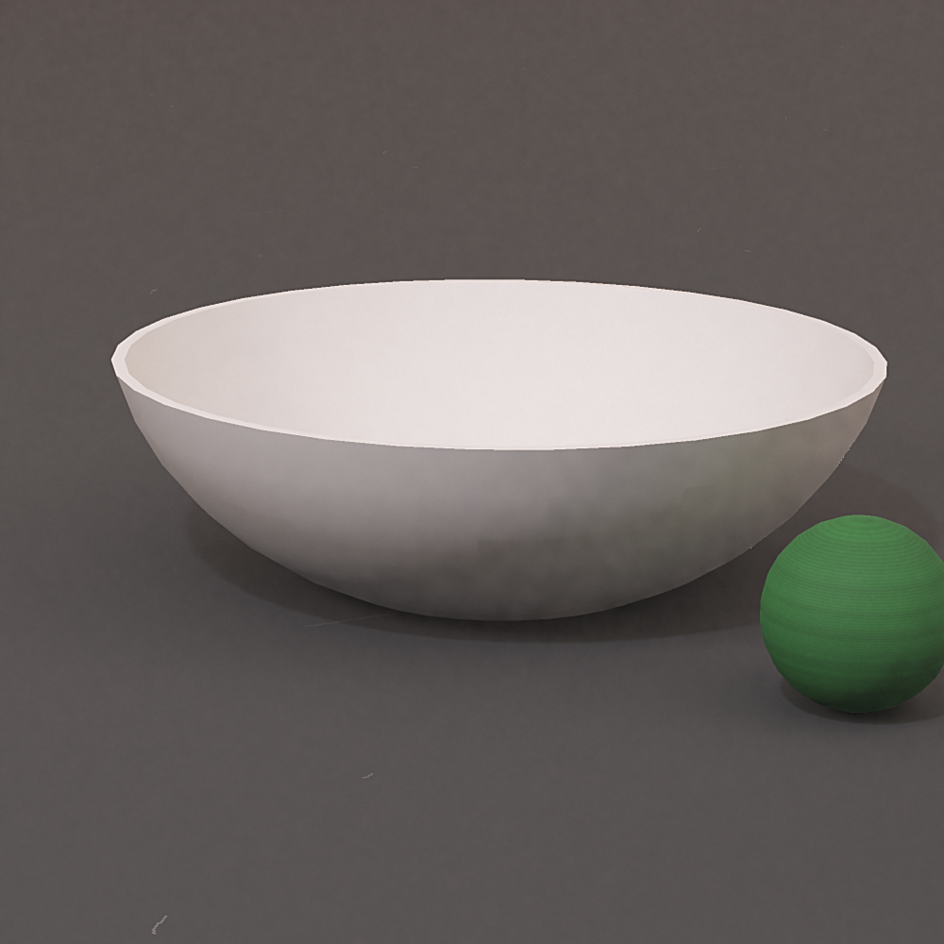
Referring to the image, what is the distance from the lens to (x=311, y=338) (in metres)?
0.73

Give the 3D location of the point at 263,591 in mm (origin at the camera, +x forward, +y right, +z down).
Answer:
(661, -49, 28)

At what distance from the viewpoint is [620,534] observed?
0.60 metres

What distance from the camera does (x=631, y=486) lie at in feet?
1.93

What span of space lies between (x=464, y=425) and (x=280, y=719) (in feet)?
0.59

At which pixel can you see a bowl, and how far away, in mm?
(498, 392), 745 mm

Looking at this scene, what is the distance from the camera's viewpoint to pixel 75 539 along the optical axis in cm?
70.1

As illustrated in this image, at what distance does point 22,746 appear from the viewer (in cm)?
55.9

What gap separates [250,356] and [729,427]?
125mm

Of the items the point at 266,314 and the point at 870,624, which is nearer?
the point at 870,624

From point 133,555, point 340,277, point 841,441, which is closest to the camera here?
point 841,441

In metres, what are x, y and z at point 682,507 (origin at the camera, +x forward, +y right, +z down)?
(0.597, 0.045, 0.008)

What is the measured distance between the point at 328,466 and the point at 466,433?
0.15 meters

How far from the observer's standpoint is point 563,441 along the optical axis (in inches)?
28.95

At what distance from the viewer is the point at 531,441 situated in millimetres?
737

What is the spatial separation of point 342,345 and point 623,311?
0.08 metres

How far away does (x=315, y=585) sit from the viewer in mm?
665

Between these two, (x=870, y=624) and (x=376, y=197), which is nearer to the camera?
(x=870, y=624)
